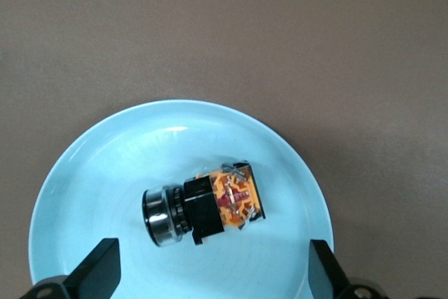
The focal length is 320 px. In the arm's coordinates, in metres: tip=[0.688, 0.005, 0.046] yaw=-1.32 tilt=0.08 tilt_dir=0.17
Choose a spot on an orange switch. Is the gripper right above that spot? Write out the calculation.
Orange switch: pixel (215, 203)
Where the gripper would land: (218, 233)
Offset right in the image: about 0.000 m
Offset up in the image: about 0.026 m
Image right, in the arm's axes = (cos(yaw), sin(yaw)) = (cos(-1.32), sin(-1.32)) = (0.248, -0.969)
Image up, in the arm's axes = (-sin(yaw), cos(yaw)) = (0.969, 0.248)
Move = offset right * image right + offset up * image up = 0.000 * (0.248, -0.969) + 0.026 * (0.969, 0.248) = (0.025, 0.006) m
New position = tip + move = (0.688, 0.005) + (0.025, 0.006) = (0.713, 0.011) m
Length of the move = sqrt(0.025^2 + 0.006^2) = 0.026 m
Lined up (within 0.02 m)? 0.026 >= 0.02, so no
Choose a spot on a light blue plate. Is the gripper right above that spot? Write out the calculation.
Light blue plate: pixel (91, 182)
Where the gripper would land: (218, 233)
Offset right in the image: about -0.078 m
Offset up in the image: about 0.034 m
Image right, in the arm's axes = (cos(yaw), sin(yaw)) = (cos(-1.32), sin(-1.32)) = (0.248, -0.969)
Image up, in the arm's axes = (-sin(yaw), cos(yaw)) = (0.969, 0.248)
Move = offset right * image right + offset up * image up = -0.078 * (0.248, -0.969) + 0.034 * (0.969, 0.248) = (0.014, 0.084) m
New position = tip + move = (0.688, 0.005) + (0.014, 0.084) = (0.702, 0.089) m
Length of the move = sqrt(0.014^2 + 0.084^2) = 0.085 m
Lined up (within 0.02 m)? 0.085 >= 0.02, so no
